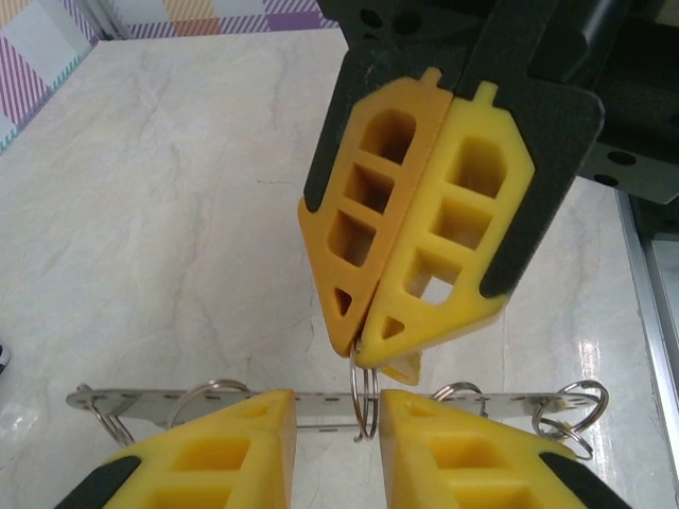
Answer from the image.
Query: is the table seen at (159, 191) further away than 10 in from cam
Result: yep
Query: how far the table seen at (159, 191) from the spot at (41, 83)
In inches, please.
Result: 14.4 in
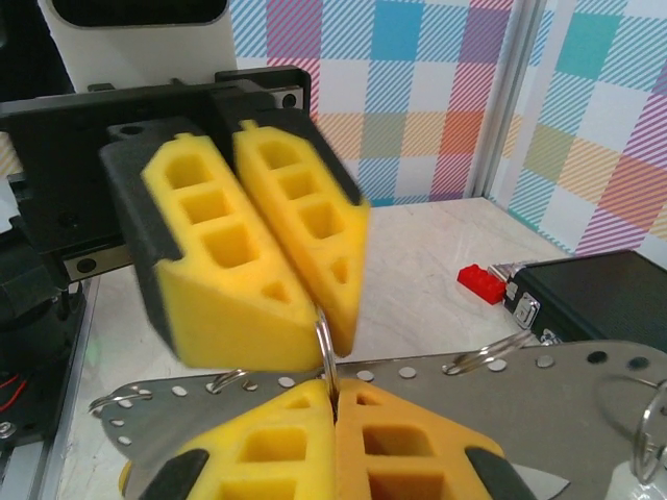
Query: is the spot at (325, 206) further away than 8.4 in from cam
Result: nope
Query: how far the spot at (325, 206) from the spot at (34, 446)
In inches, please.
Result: 15.3 in
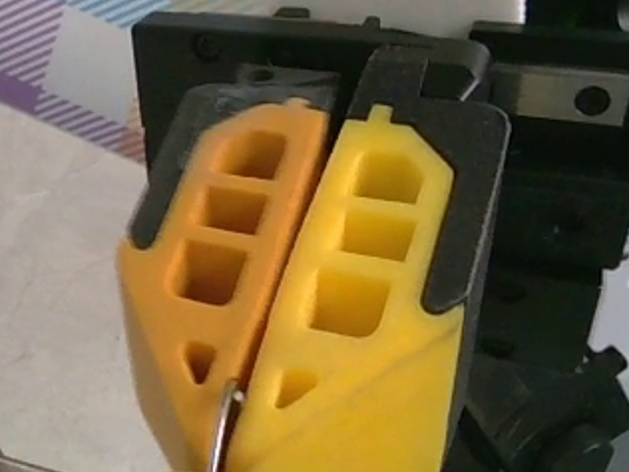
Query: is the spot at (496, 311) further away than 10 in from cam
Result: nope
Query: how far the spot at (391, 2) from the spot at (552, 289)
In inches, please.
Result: 2.5 in
